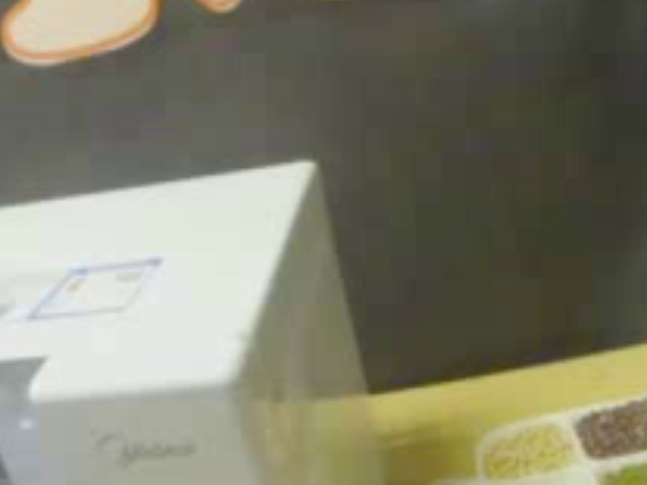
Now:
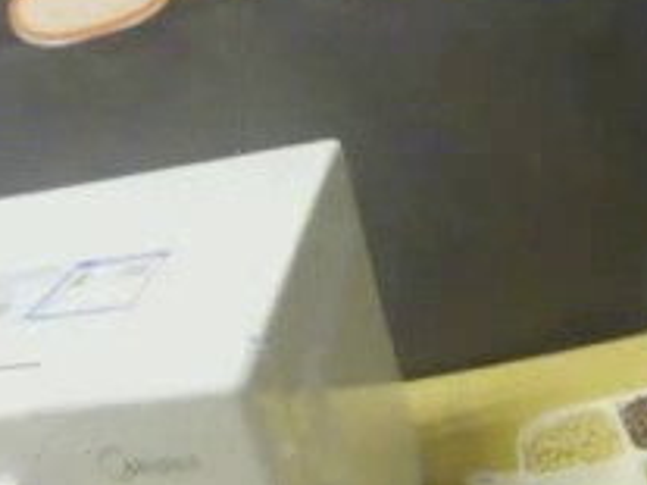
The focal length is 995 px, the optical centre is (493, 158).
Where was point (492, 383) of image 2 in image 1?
[452, 397]
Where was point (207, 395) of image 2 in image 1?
[201, 388]
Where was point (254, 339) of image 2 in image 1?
[243, 340]
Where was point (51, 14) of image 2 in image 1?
[40, 34]
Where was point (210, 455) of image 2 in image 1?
[205, 443]
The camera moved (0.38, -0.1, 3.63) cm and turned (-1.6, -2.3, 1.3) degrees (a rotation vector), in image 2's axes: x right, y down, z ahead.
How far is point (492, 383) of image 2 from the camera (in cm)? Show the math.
In image 1: (452, 397)
Lens distortion: too large to triangulate
Depth by eye ≈ 71.3 cm
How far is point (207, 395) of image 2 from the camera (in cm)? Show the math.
In image 1: (201, 388)
Lens distortion: too large to triangulate
Depth by eye ≈ 28.2 cm
